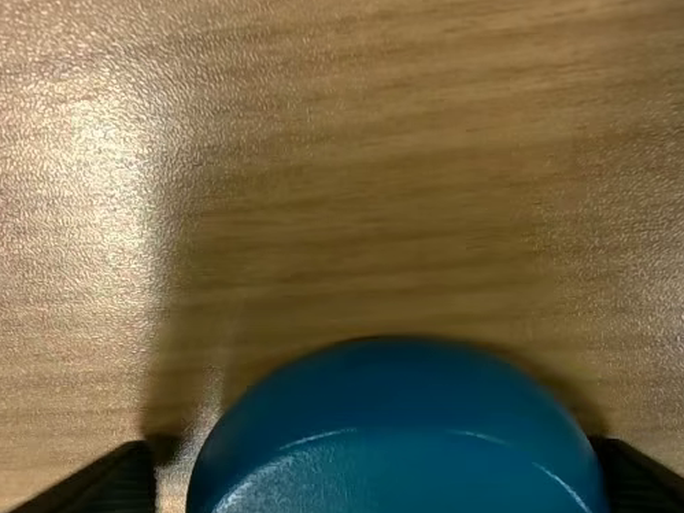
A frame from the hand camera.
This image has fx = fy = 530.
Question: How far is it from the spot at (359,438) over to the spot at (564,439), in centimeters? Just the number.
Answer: 3.0

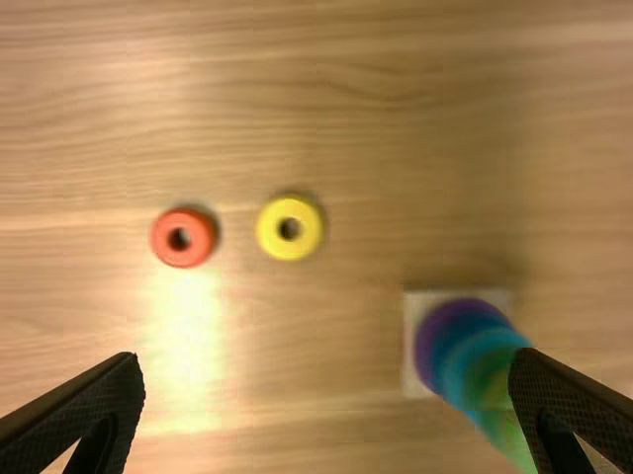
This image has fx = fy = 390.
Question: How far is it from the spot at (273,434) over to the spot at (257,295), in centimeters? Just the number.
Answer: 11.5

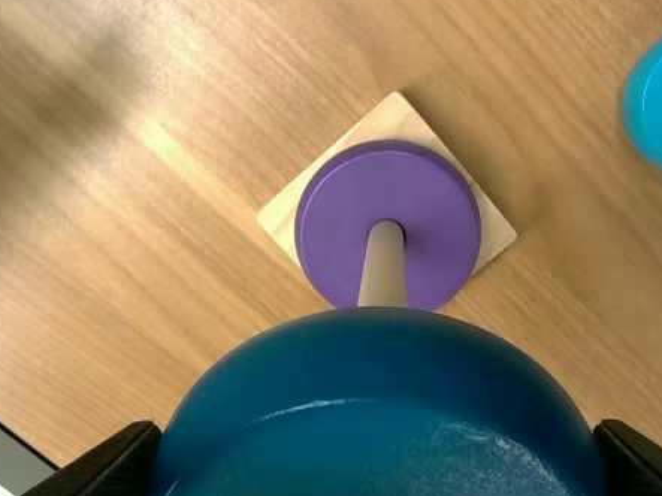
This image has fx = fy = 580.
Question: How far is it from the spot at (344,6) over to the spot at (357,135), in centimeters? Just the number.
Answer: 5.7

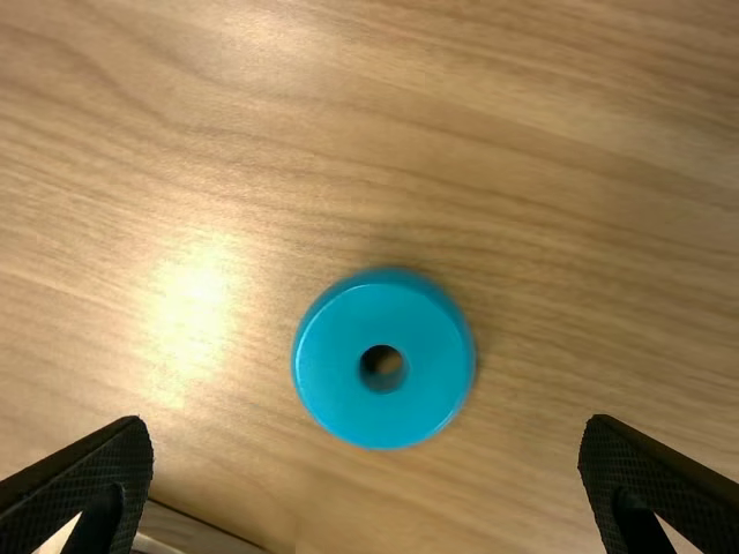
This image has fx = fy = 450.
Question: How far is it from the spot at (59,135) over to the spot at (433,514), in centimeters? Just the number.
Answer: 20.1

